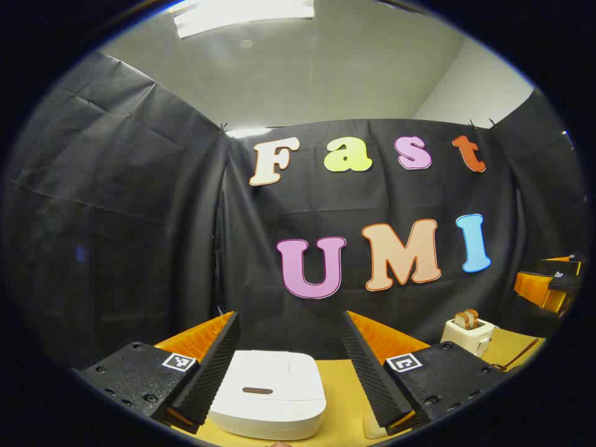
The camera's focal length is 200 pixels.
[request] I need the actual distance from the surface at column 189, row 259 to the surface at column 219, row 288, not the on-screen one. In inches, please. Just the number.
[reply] 8.2
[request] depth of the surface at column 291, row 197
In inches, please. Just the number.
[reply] 34.4
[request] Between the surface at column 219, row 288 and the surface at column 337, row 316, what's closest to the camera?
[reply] surface at column 337, row 316
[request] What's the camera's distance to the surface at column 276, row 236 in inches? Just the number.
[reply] 32.9
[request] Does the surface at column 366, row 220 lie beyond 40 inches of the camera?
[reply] no
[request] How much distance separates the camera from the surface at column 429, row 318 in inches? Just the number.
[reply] 21.8
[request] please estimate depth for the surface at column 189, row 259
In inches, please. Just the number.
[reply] 28.1
